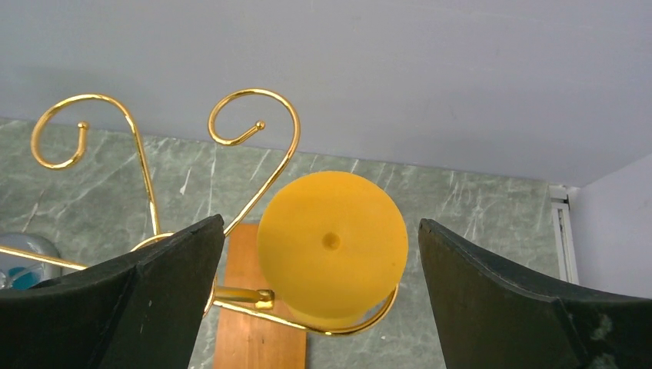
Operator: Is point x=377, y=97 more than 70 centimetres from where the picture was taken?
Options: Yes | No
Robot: No
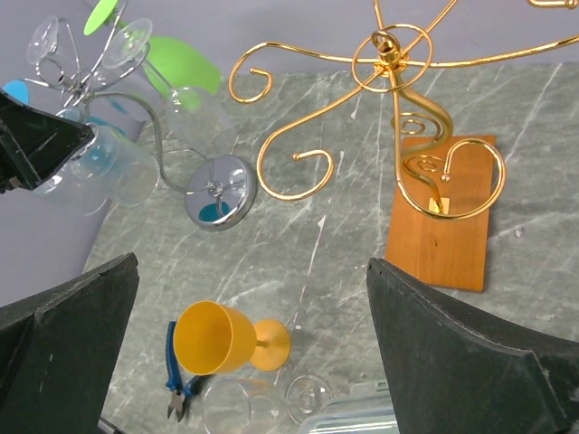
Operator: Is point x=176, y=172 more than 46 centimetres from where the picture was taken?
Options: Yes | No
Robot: Yes
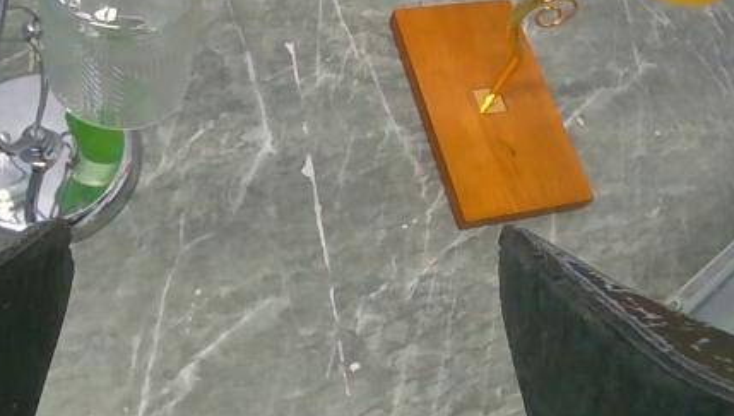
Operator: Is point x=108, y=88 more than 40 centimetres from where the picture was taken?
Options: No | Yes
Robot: No
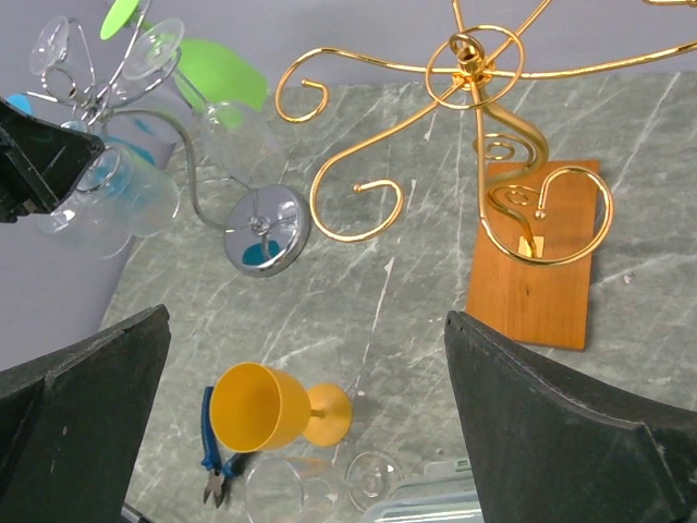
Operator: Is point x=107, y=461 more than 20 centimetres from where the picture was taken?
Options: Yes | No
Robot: No
